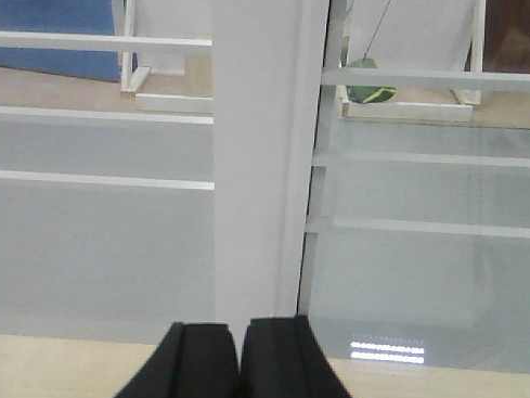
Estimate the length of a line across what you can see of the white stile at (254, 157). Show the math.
Actual size: about 7.5 cm
Opposite edges: (214, 157), (311, 157)
Size in pixels = 311 - 214 = 97 px
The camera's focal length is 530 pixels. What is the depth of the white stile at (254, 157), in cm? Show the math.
Depth = focal length * actual size / size in pixels = 530 * 7.5 / 97 = 41.0 cm
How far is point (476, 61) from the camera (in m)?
0.392
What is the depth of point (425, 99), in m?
0.387
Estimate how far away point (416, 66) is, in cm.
37.6
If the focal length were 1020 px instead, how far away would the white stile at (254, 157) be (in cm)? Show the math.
Depth = focal length * actual size / size in pixels = 1020 * 7.5 / 97 = 78.9 cm
